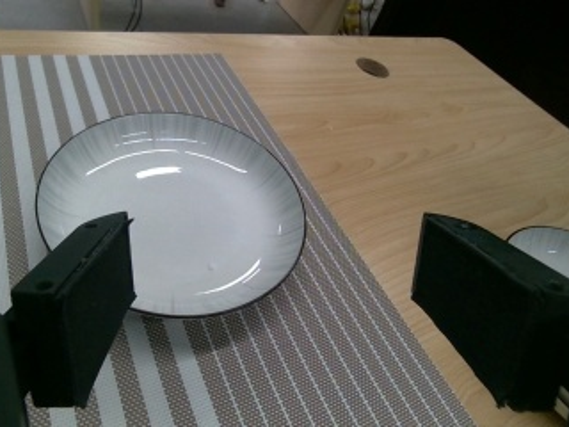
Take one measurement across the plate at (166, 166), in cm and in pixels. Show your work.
Actual size ≈ 17.5 cm
Edges: (73, 137), (276, 284)
Size in the image = √((276 - 73)² + (284 - 137)²) = 251 px
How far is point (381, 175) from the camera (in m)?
0.381
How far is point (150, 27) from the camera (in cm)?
170.4
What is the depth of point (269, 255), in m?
0.269
